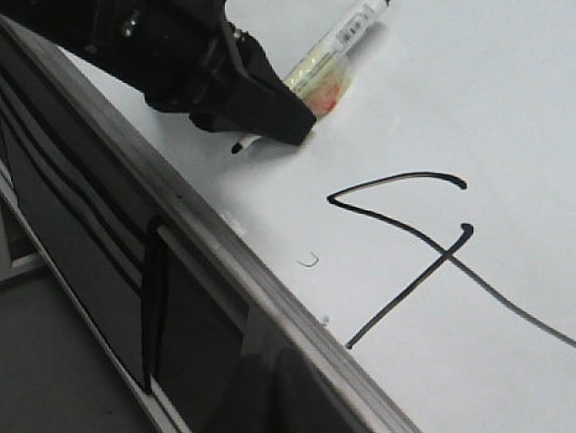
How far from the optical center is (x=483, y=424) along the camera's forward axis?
0.937 ft

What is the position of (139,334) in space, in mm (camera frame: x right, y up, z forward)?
(-168, -133, 677)

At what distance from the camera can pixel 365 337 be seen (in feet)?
1.057

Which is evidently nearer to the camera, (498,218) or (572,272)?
(572,272)

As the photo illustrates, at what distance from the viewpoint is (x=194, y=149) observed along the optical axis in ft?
1.349

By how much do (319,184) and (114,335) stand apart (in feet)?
1.632

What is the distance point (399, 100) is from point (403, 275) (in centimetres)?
10.4

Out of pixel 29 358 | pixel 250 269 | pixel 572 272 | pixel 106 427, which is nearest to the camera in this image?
pixel 572 272

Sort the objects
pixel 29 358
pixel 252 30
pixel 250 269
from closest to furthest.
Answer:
1. pixel 250 269
2. pixel 252 30
3. pixel 29 358

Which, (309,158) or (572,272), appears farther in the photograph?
(309,158)

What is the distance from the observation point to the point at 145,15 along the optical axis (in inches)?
10.49

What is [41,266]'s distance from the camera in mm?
1362

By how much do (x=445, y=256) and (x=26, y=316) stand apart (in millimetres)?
1236

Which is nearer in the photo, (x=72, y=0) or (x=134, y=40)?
(x=72, y=0)

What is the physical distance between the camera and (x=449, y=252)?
31.8 cm

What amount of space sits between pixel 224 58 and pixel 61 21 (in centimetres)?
7.6

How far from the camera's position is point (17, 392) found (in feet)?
4.050

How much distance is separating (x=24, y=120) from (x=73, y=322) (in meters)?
0.716

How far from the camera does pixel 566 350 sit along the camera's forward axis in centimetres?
28.2

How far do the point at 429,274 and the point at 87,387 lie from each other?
43.45 inches

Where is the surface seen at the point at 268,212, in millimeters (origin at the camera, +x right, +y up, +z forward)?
(-12, 3, 372)

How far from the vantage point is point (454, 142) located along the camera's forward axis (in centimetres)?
33.6

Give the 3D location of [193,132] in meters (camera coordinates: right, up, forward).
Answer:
(-0.065, 0.057, 0.416)
